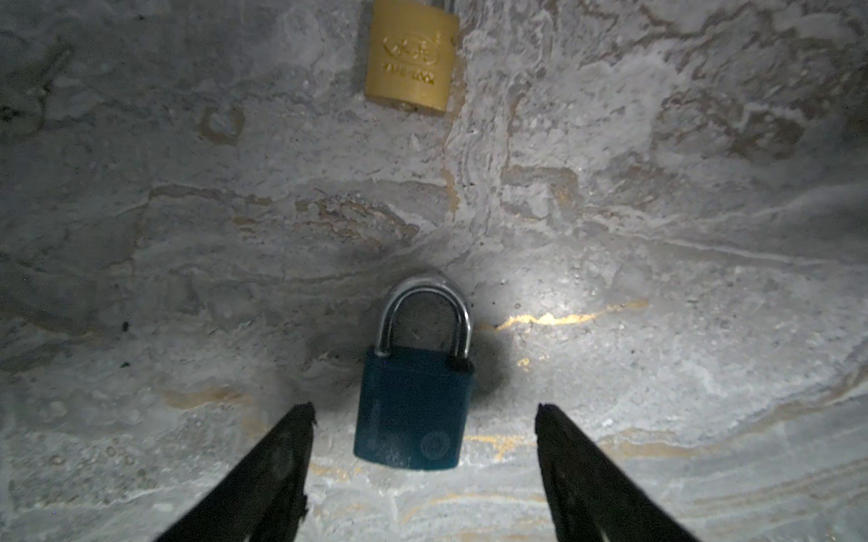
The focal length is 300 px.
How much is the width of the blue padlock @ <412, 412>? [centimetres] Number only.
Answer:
3.6
